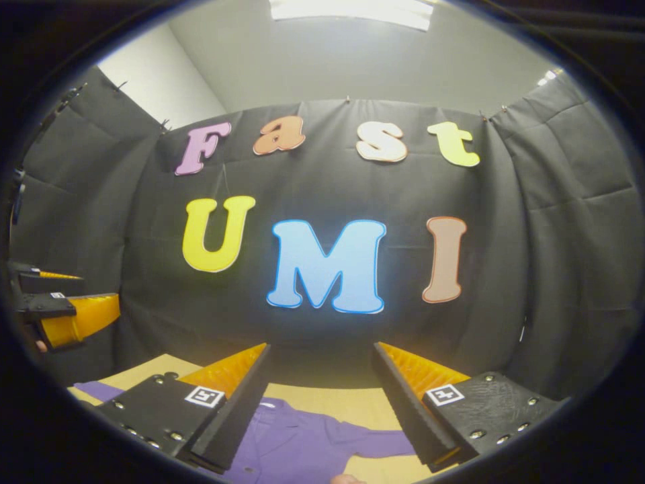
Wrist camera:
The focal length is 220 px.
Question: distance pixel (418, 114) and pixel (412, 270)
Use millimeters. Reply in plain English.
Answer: 581mm or so.

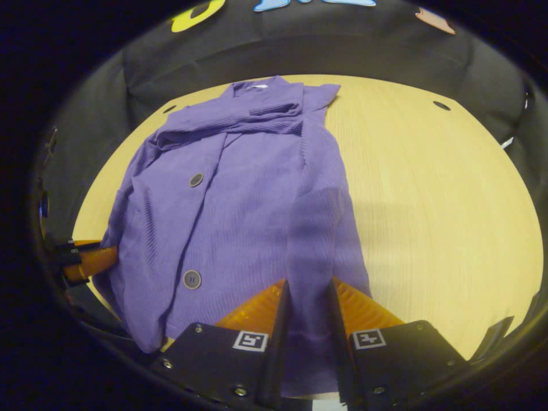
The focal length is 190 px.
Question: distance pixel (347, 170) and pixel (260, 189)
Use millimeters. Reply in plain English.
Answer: 98mm or so.

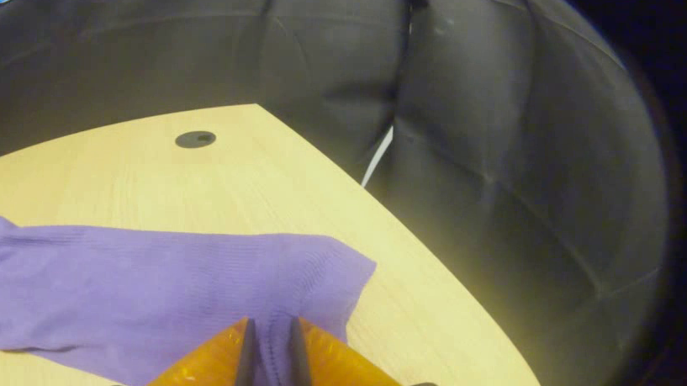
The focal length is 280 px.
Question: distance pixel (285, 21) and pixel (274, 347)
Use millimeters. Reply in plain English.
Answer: 508mm or so.

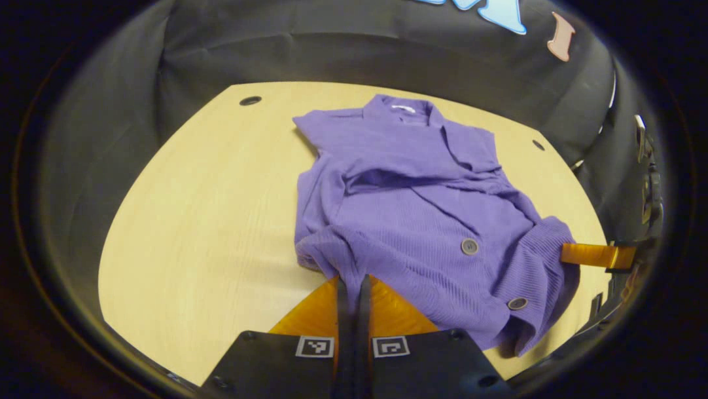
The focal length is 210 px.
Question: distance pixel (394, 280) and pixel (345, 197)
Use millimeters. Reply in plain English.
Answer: 135mm or so.

